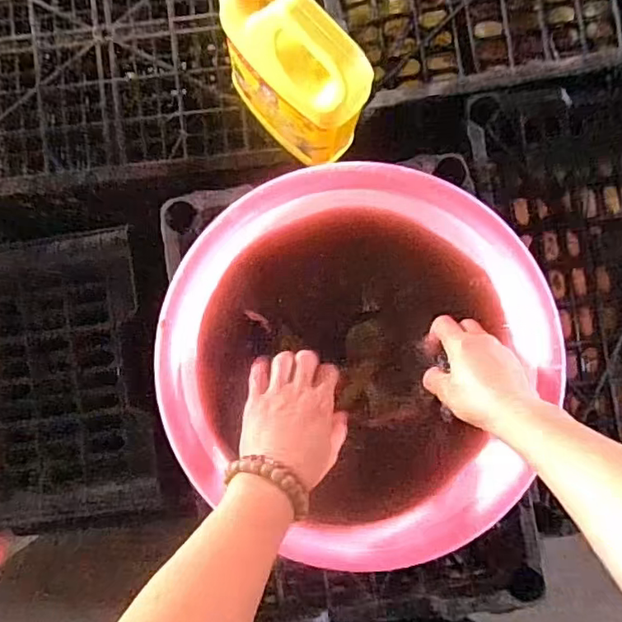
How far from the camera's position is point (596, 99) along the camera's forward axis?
640mm

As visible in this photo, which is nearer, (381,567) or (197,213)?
(381,567)

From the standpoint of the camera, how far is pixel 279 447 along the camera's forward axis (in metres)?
0.439

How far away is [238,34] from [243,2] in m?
0.029

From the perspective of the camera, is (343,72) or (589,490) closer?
(589,490)

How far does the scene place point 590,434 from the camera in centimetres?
39.1

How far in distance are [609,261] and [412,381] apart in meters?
0.273

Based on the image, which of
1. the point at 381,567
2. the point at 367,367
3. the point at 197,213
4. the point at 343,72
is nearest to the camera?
the point at 343,72

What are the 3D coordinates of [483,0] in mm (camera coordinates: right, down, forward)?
(193, -350, 650)

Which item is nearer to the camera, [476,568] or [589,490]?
[589,490]

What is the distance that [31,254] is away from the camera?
64.7cm

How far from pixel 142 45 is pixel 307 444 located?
502mm

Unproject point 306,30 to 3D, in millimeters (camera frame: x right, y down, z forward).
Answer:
(-4, -210, 427)

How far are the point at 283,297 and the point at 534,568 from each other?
14.31 inches

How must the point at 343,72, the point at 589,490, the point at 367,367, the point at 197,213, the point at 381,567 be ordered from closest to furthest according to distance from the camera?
the point at 589,490 → the point at 343,72 → the point at 381,567 → the point at 367,367 → the point at 197,213

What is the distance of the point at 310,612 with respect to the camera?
58.9 centimetres

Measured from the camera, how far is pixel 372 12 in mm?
656

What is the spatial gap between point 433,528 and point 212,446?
20.7cm

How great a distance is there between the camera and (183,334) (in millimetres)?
506

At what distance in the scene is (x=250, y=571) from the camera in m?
0.367

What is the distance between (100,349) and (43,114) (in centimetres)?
28.0

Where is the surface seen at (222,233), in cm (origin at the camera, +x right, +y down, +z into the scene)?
(-8.1, -7.0, 51.1)

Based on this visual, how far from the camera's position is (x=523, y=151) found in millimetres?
642
